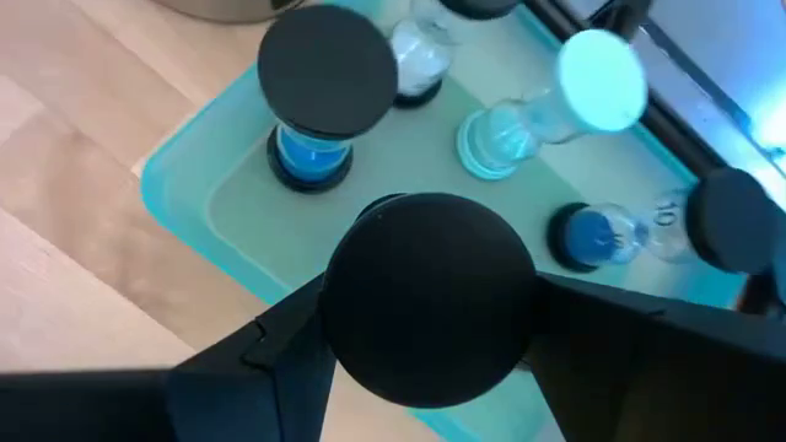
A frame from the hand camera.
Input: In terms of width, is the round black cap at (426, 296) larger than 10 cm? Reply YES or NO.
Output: NO
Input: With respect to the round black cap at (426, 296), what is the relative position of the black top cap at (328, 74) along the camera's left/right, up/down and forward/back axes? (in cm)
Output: 2.8 left; 6.3 up; 5.0 forward
